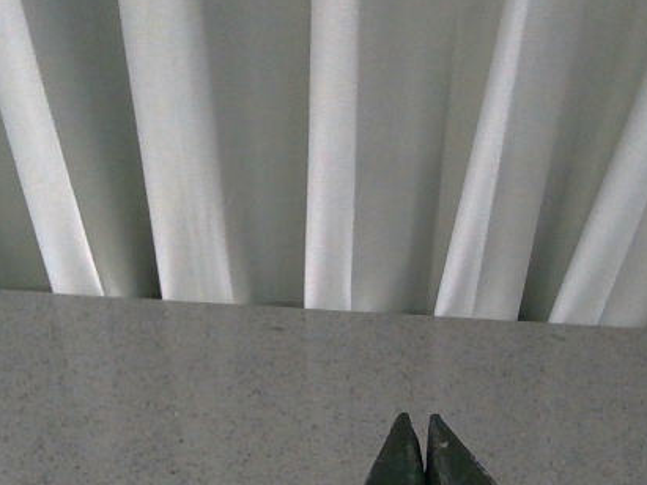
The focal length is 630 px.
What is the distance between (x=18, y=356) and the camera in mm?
584

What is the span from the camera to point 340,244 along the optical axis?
61.0 cm

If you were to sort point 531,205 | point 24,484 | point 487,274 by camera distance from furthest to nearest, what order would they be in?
point 487,274, point 531,205, point 24,484

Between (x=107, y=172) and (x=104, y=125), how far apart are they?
0.04m

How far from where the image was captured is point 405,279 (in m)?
0.64

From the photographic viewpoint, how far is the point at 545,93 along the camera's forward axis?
51.0 centimetres

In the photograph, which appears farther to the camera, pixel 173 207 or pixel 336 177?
pixel 173 207

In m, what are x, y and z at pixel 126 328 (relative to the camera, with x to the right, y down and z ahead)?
(-0.195, 0.086, 0.626)

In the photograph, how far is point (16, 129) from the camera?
58.8 centimetres

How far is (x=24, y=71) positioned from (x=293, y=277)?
1.003ft

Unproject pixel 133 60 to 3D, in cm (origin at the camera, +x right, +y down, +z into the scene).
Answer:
(-15.8, -15.0, 54.6)

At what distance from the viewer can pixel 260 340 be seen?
0.60m

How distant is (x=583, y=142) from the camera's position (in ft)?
1.87

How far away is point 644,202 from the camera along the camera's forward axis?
546mm

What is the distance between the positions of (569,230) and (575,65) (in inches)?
6.32

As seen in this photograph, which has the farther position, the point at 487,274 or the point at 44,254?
the point at 44,254

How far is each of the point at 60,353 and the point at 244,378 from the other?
180 mm

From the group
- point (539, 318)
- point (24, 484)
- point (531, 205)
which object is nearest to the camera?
point (24, 484)

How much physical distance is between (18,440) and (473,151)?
1.440 feet

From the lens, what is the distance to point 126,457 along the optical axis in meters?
0.47

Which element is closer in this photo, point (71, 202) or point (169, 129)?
point (169, 129)

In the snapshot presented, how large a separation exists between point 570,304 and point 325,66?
0.34 metres

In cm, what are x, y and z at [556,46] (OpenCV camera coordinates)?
(18.0, -15.1, 49.2)
